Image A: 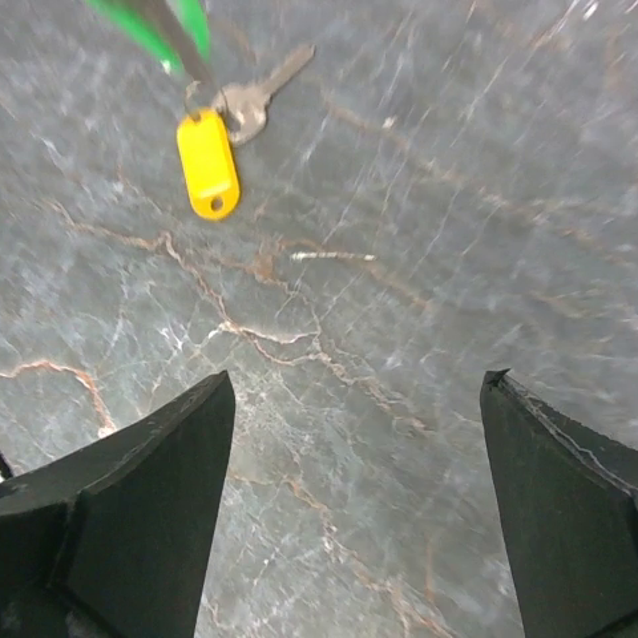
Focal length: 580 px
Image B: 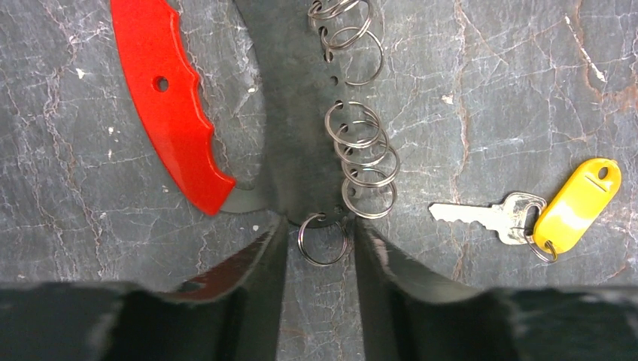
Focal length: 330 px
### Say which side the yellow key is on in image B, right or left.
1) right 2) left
1

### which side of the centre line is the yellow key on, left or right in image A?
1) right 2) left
2

